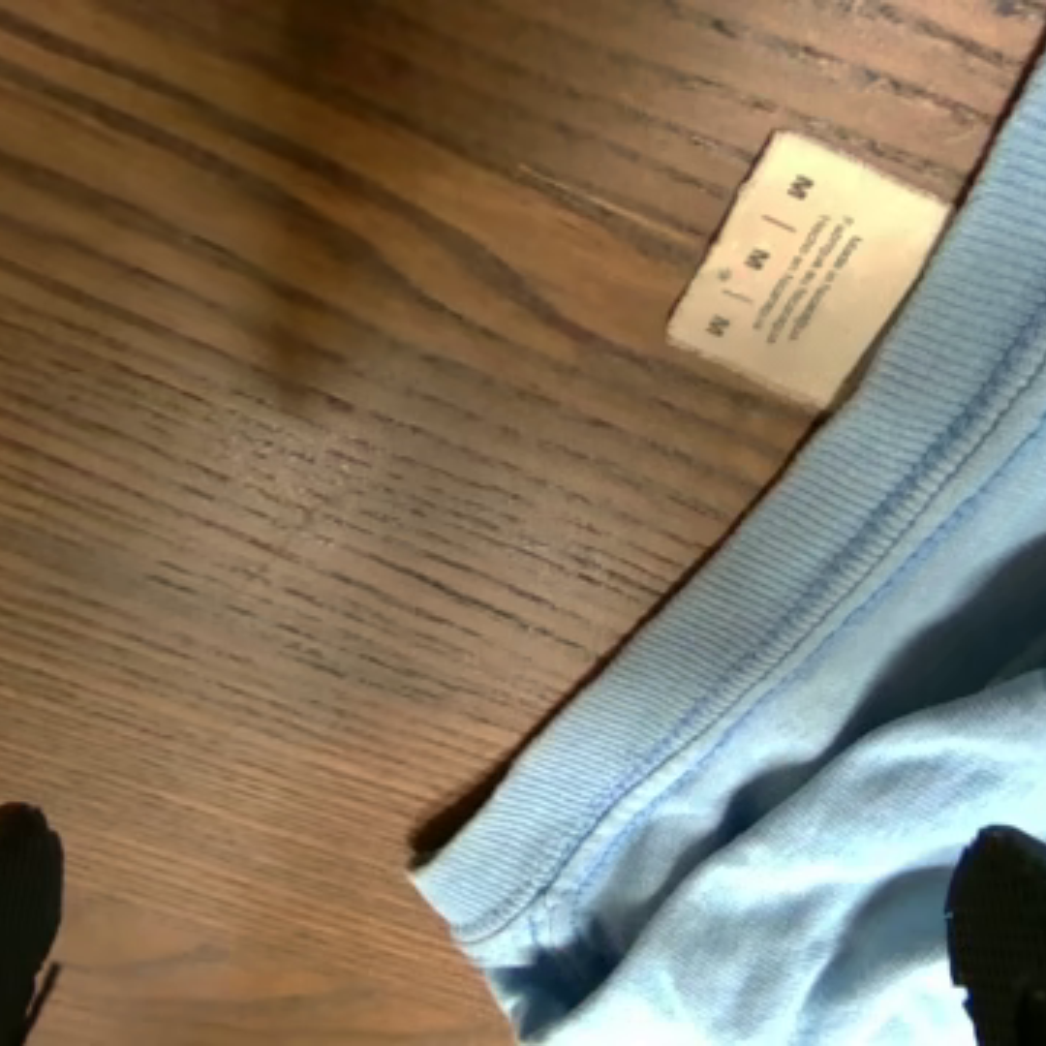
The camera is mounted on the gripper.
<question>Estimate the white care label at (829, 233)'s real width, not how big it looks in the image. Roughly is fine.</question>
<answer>0.02 meters</answer>
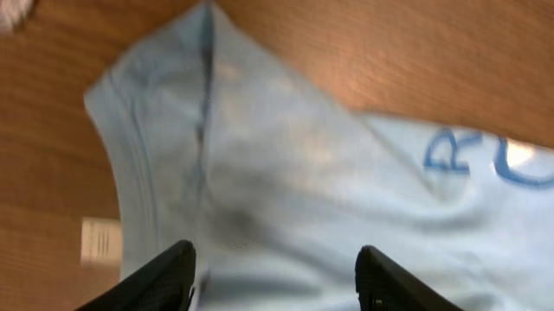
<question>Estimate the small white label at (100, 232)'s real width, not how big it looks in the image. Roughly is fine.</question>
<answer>0.02 meters</answer>
